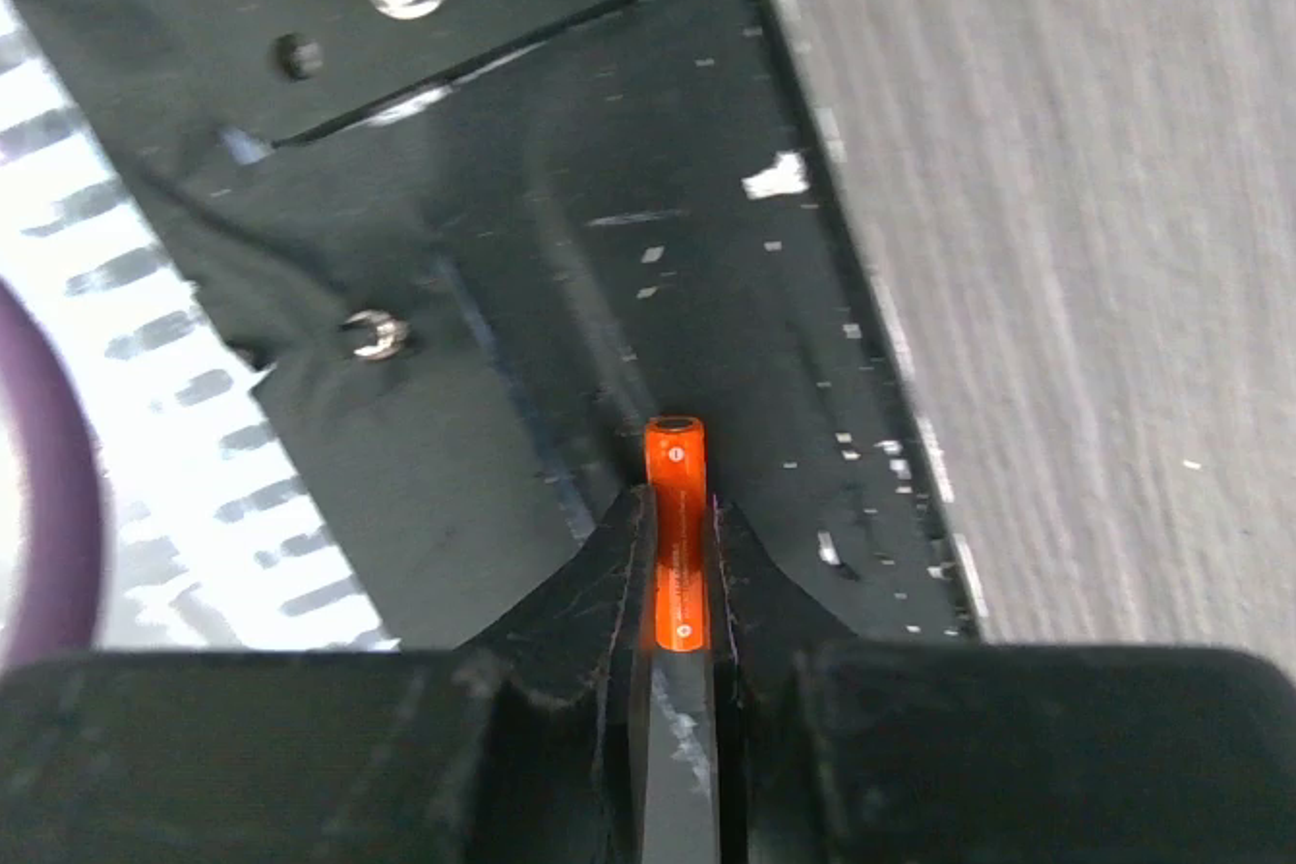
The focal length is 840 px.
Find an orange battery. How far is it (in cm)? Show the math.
Location: (672, 432)
Edges: (673, 419), (685, 651)
Size in pixels = √((685 - 673)² + (651 - 419)²) = 232 px
Actual size ≈ 4.1 cm
Distance from the camera = focal length · actual size / size in pixels = 840 · 4.1 / 232 = 14.8 cm
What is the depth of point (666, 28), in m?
0.128
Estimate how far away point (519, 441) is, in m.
0.146
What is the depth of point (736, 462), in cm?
15.2
